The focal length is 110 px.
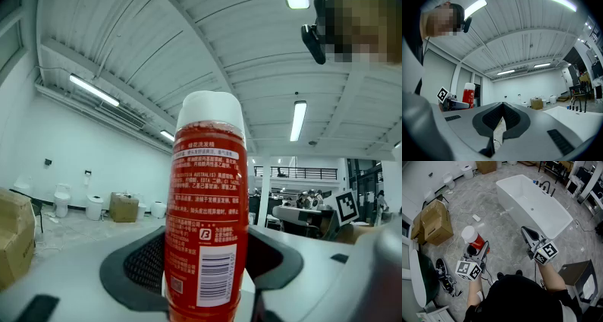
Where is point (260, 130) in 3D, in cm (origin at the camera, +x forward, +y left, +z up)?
(271.1, -152.2, 80.4)

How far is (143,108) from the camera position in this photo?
8.800 ft

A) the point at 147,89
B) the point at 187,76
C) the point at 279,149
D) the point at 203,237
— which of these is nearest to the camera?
the point at 203,237

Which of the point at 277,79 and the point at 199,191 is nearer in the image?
the point at 199,191

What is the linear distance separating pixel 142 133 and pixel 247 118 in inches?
133.33

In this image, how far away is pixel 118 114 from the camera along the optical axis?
2514mm

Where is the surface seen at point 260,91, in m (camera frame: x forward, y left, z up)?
(1.655, -0.995, 1.186)

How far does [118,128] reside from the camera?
9.485 ft

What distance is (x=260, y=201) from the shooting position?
3326 mm

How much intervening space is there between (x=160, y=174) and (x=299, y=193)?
935.9cm

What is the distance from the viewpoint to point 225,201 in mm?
66

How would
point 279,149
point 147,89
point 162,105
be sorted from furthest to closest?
point 279,149
point 162,105
point 147,89

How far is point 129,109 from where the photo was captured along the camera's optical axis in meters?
2.67

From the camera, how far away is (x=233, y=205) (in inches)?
2.65

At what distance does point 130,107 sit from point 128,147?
1393 mm

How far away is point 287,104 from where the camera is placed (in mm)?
1717

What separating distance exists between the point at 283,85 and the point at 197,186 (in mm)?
2228

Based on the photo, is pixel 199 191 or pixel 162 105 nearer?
pixel 199 191

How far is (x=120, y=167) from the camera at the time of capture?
3.22 meters

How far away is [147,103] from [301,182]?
990.0 centimetres

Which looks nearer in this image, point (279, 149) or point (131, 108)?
point (131, 108)

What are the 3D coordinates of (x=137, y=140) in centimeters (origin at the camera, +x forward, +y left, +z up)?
(371.0, 221.2, 72.3)

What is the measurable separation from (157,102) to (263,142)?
3121mm
